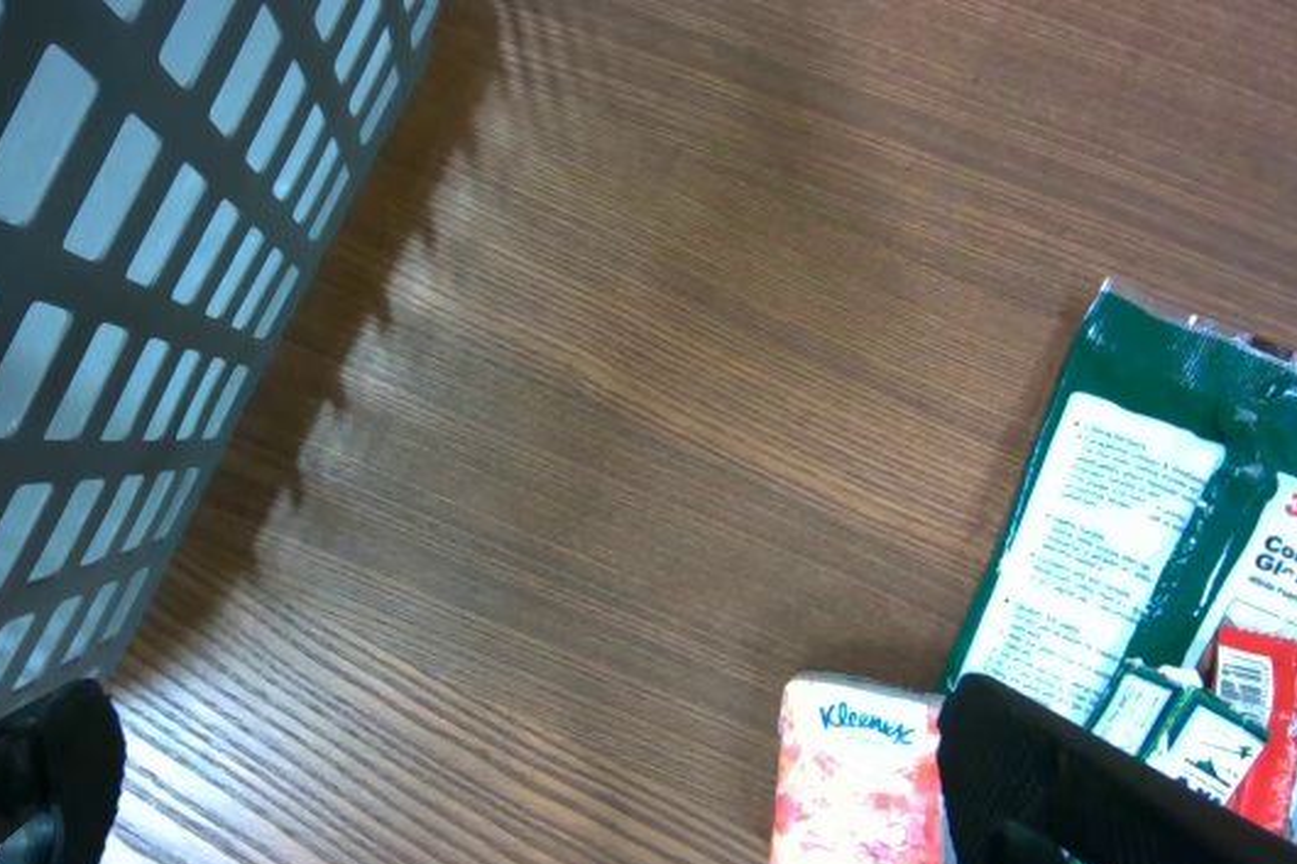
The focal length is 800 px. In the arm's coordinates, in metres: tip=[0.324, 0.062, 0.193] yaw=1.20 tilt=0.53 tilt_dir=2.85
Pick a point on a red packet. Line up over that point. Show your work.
Red packet: pixel (1263, 662)
Going straight down, the gripper lands at: (557, 573)
Gap right in the picture ≈ 0.241 m
Gap up in the picture ≈ -0.026 m
Picture right, in the arm's axes = (cos(yaw), sin(yaw)) = (cos(1.20), sin(1.20)) = (0.362, 0.932)
Picture up, in the arm's axes = (-sin(yaw), cos(yaw)) = (-0.932, 0.362)
Move = gap right × picture right + gap up × picture up = 0.241 × (0.362, 0.932) + (-0.026) × (-0.932, 0.362) = (0.111, 0.215) m
New position = tip + move = (0.324, 0.062) + (0.111, 0.215) = (0.435, 0.277) m
Length of the move = √(0.111² + 0.215²) = 0.242 m
Already lined up (within 0.02 m)? 0.242 ≥ 0.02, so no
